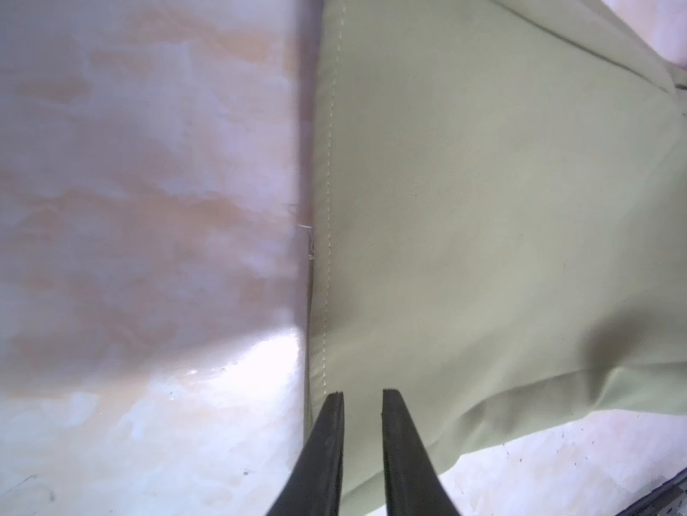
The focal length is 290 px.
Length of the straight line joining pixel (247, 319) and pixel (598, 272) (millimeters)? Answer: approximately 200mm
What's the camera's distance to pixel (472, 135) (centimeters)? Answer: approximately 11.0cm
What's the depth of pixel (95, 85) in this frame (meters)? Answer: approximately 0.083m
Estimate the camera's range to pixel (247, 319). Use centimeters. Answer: approximately 11.5cm
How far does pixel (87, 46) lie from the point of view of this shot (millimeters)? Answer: approximately 81mm
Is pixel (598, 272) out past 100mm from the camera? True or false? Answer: true
